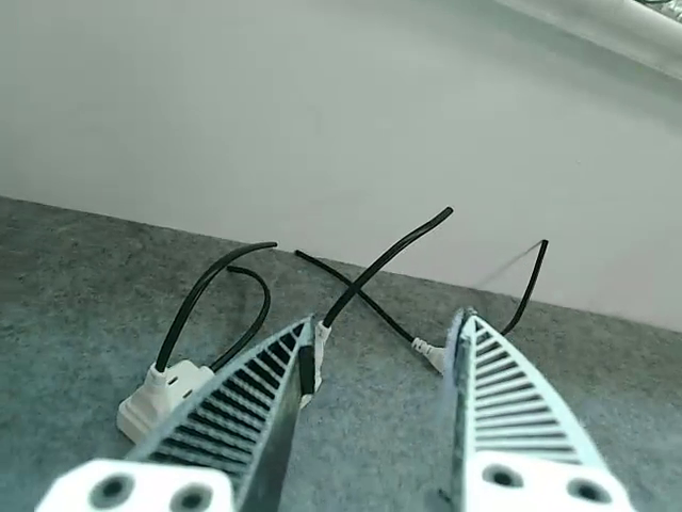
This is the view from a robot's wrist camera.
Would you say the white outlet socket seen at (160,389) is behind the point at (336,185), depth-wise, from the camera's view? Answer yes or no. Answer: no
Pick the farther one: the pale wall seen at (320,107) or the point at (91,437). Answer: the pale wall seen at (320,107)
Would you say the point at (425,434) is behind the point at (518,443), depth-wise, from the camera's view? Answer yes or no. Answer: yes
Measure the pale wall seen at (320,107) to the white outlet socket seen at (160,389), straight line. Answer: 213 mm
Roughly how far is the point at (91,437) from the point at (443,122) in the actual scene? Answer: 304 mm
